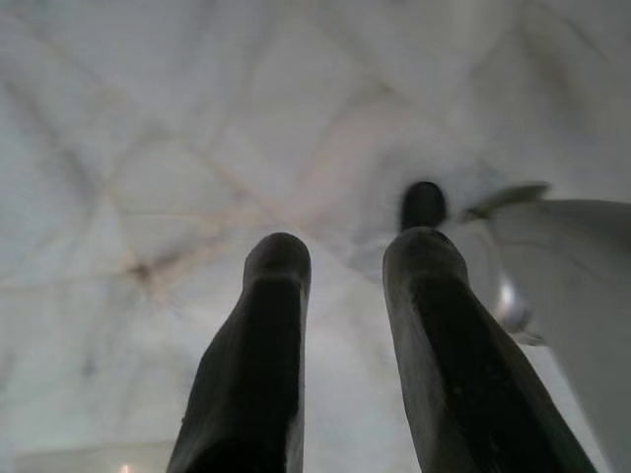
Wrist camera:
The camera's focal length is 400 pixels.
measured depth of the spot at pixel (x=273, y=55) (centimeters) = 57.7
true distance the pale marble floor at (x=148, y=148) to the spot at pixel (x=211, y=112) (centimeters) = 11.7
